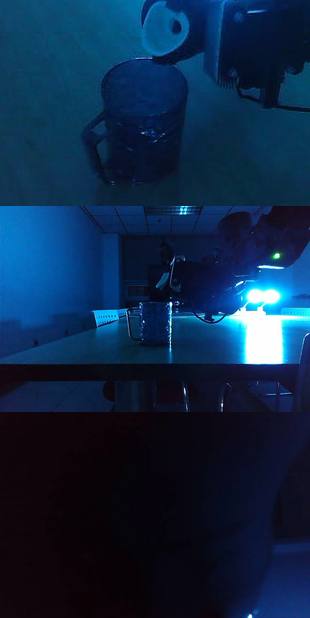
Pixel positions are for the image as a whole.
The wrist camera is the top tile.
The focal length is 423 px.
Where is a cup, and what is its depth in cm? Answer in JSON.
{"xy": [143, 130], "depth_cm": 36.5}
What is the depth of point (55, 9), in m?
0.632
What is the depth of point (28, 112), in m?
0.477
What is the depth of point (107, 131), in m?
0.385
